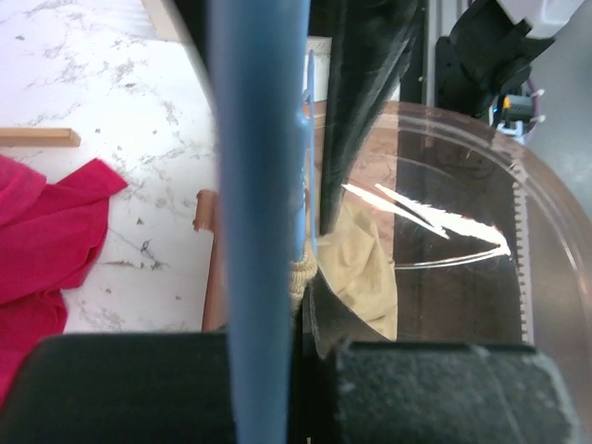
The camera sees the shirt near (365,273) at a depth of 35.2cm.
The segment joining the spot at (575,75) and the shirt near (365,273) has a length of 44.1cm.
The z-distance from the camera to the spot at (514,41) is 33.9cm.
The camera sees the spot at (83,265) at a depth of 39.3cm.
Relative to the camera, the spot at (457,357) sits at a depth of 3.2cm.
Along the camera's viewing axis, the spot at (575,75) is 50.5cm out.
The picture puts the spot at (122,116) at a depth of 46.4cm.
